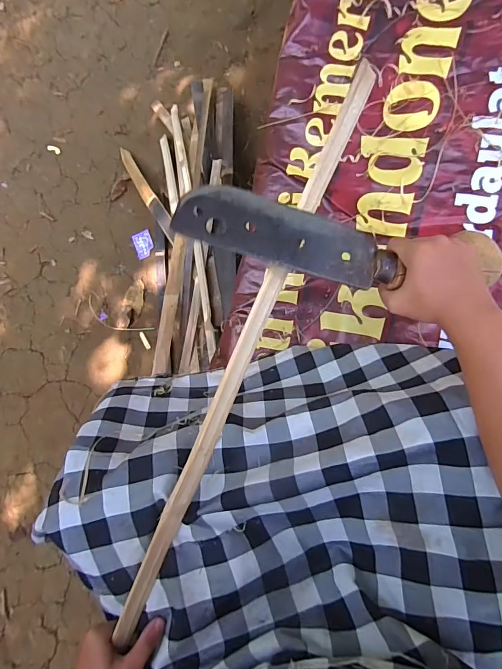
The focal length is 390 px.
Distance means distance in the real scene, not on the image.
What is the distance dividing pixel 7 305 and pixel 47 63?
0.81m

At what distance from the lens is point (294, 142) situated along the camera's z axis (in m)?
0.67

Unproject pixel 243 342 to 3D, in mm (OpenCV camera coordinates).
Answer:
(-8, 8, 418)

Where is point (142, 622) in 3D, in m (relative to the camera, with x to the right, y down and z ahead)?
(-0.121, 0.323, 0.439)

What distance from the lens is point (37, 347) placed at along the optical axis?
126.5 cm

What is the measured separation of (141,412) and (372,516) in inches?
13.07

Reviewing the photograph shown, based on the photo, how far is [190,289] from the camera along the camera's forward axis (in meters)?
0.97

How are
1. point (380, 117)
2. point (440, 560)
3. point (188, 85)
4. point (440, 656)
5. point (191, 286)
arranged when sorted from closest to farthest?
1. point (440, 656)
2. point (440, 560)
3. point (380, 117)
4. point (191, 286)
5. point (188, 85)

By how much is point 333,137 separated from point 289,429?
33.5cm

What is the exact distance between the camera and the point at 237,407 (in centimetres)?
53.6

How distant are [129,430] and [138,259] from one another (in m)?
0.78

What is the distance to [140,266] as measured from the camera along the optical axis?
1.20 metres

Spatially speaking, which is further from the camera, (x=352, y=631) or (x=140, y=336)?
(x=140, y=336)

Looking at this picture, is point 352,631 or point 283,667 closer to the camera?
point 283,667

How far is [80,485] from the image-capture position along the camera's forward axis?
448mm

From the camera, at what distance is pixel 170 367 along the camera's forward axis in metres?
0.93

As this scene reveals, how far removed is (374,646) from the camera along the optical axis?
1.300 feet

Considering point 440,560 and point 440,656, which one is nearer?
point 440,656

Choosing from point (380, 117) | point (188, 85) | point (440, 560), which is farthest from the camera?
point (188, 85)

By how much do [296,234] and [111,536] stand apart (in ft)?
1.26

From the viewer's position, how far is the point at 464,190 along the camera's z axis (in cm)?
60.2

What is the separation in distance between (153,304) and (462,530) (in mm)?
988

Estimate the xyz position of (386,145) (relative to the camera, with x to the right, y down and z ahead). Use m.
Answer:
(0.216, -0.302, 0.625)
